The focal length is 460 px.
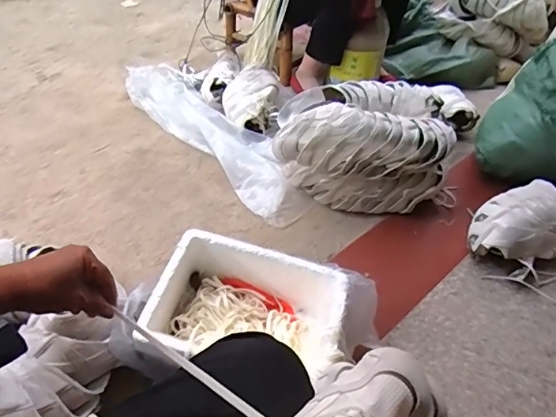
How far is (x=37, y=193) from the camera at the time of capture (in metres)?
1.235

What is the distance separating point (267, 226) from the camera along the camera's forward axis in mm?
1191

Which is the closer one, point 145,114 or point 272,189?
point 272,189

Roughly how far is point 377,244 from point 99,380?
2.307 feet

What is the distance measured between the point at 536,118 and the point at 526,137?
0.172 ft

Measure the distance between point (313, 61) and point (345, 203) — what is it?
0.625 m

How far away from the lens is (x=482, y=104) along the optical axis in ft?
5.597

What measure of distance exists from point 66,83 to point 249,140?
0.726 meters

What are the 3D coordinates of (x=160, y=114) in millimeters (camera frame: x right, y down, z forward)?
(-368, -296, 1432)

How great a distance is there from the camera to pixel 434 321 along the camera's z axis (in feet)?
3.407

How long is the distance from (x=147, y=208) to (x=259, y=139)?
401 mm

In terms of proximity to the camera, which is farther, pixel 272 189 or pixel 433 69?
pixel 433 69

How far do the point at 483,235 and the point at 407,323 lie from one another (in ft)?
0.982

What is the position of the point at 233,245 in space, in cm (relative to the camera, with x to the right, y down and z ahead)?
(-8.8, 7.3, 90.3)

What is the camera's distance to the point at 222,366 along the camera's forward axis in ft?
1.698

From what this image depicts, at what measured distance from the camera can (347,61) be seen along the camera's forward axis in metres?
1.516

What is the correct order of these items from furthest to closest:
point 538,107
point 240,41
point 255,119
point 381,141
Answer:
point 240,41 → point 255,119 → point 538,107 → point 381,141

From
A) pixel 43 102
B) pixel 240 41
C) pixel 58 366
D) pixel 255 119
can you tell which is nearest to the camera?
pixel 58 366

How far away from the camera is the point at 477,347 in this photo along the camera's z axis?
1004 mm

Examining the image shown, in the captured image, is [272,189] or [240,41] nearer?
[272,189]

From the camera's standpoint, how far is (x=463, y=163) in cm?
138.3

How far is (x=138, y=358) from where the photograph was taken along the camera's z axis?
77.8 cm

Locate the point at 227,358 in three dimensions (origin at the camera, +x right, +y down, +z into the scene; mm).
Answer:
(-59, 173, 526)
